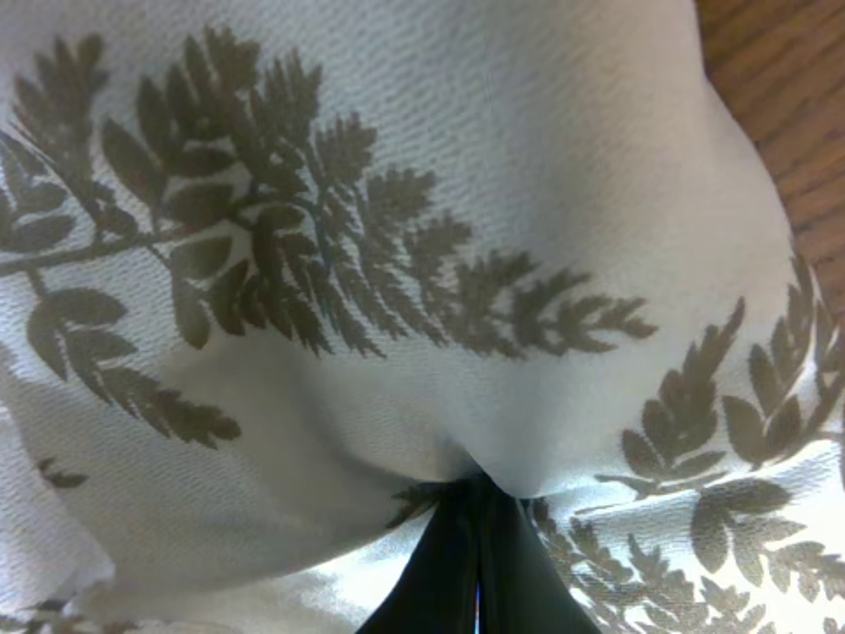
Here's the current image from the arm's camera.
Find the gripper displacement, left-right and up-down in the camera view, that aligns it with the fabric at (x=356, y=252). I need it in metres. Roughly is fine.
Left 0.02 metres, up 0.05 metres.

